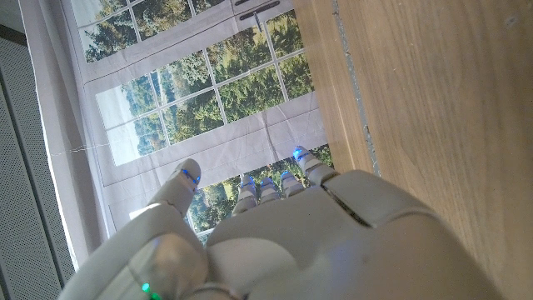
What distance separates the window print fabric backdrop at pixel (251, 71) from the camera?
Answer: 56.2 centimetres
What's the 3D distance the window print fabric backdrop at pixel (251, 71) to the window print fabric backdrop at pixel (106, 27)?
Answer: 51.0 centimetres
